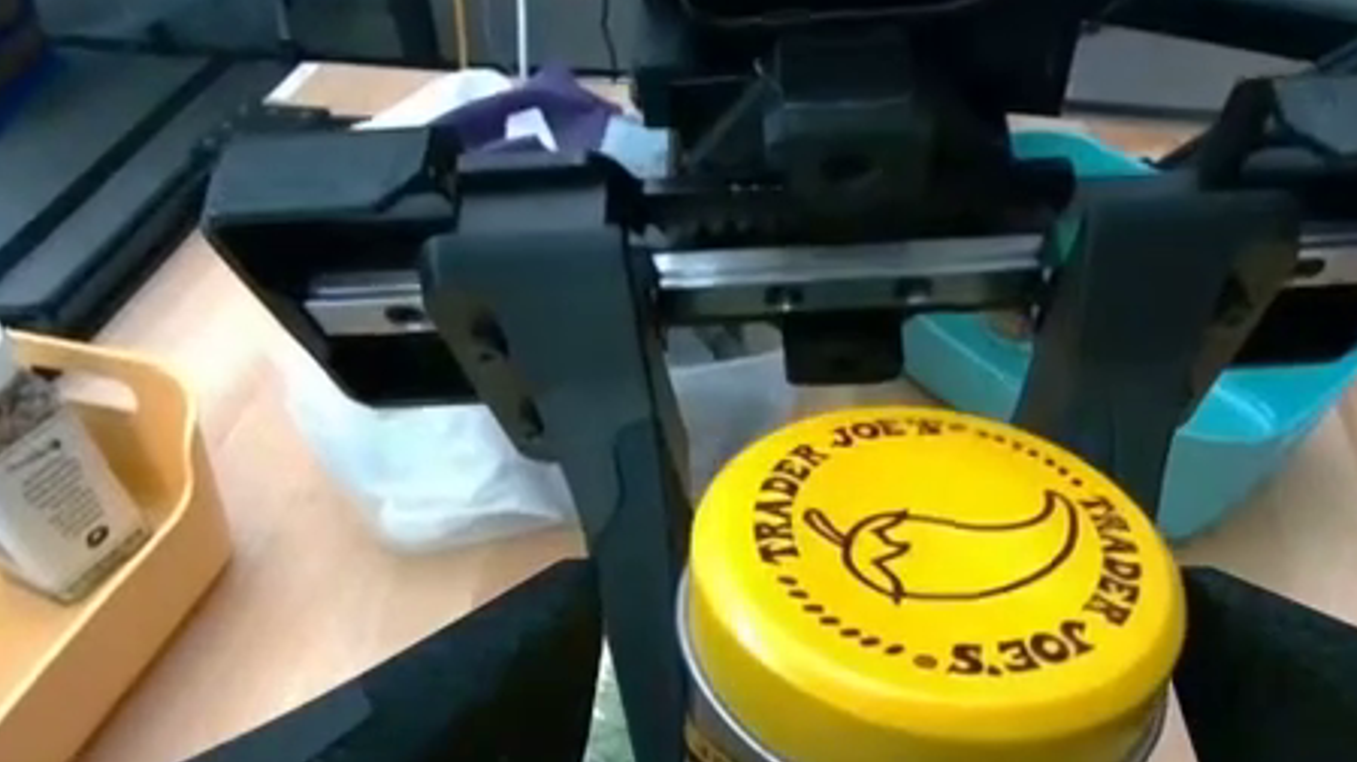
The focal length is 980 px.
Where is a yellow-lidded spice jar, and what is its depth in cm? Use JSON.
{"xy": [932, 597], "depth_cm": 8.9}
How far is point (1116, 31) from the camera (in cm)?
75.3
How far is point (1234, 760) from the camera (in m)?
0.091
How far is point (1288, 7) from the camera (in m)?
0.682
